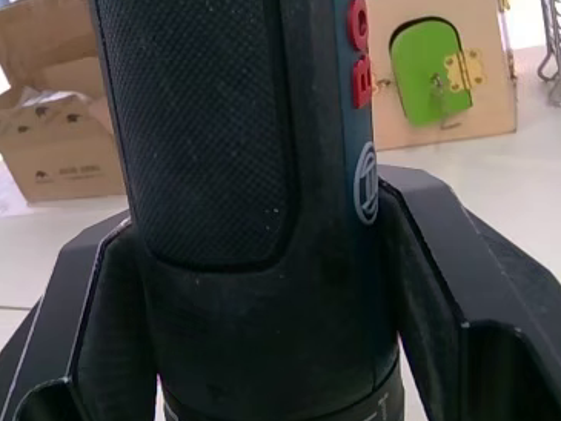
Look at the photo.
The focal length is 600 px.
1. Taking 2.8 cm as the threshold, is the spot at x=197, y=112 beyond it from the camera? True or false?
true
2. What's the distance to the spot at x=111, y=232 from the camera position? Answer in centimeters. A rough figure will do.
8
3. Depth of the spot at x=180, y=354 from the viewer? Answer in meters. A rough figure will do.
0.08
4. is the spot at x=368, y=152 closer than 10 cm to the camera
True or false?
true
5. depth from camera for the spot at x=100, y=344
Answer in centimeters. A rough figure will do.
7
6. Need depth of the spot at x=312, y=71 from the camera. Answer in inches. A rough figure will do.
3
